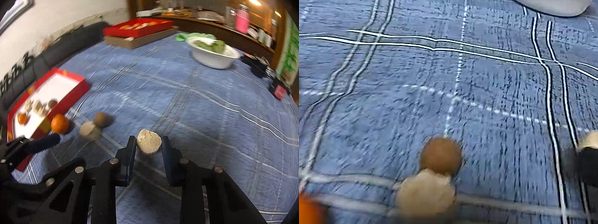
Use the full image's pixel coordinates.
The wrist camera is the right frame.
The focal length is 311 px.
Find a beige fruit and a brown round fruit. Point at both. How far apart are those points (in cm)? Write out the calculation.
Beige fruit: pixel (425, 198), depth ≈ 13.6 cm
Brown round fruit: pixel (440, 154), depth ≈ 15.0 cm
Gap in the image plane ≈ 2.1 cm
Depth gap = 15.0 - 13.6 = 1.4 cm
Straight-line distance = √(gap in the image plane² + depth gap²) = √(2.1² + 1.4²) = 2.5 cm
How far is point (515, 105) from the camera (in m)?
0.205
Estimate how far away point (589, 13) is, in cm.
34.6
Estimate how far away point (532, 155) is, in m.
0.179
